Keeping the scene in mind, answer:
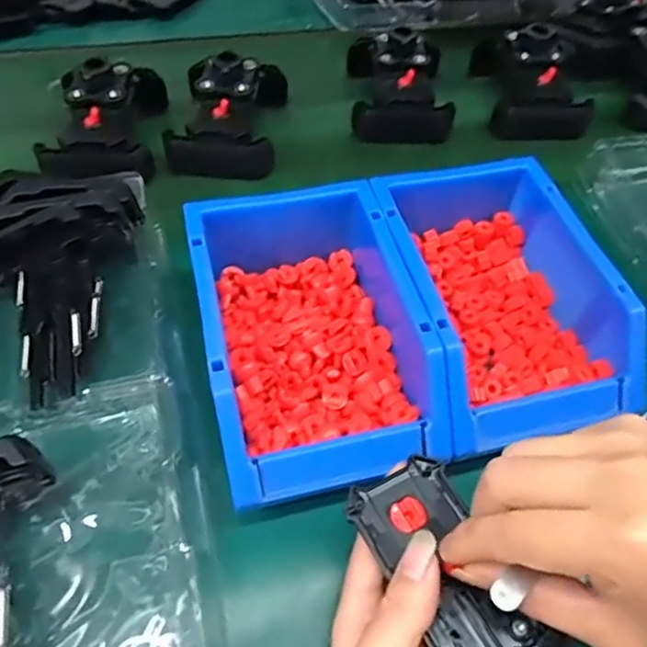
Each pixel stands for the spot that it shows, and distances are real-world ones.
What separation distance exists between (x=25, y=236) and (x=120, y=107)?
169 mm

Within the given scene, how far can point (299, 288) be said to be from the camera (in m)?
0.42

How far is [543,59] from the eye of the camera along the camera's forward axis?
584 mm

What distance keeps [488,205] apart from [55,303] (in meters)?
0.31

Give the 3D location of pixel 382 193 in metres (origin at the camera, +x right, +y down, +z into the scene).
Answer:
(0.038, -0.083, 0.388)

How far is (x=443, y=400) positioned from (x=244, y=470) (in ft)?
0.36

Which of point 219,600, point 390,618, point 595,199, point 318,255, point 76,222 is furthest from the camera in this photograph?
point 595,199

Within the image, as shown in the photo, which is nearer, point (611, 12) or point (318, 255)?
point (318, 255)

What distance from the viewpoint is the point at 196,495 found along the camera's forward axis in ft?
1.07

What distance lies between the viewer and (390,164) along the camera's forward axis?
578mm

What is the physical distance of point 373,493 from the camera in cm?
29.5

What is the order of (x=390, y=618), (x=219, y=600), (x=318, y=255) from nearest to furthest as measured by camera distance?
(x=390, y=618)
(x=219, y=600)
(x=318, y=255)

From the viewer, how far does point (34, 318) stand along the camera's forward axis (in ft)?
1.27

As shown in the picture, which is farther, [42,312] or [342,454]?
[42,312]

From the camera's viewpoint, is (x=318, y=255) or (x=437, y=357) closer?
(x=437, y=357)

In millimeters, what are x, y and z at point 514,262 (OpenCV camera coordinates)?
(137, -44, 436)

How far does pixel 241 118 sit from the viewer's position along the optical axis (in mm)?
517

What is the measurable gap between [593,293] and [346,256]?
16.2 centimetres

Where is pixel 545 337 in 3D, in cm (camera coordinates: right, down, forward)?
(14.7, 0.9, 40.2)

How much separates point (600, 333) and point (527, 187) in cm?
11.6

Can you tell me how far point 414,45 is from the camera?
0.56m

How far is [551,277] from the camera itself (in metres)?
0.41

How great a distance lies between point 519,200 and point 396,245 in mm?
122
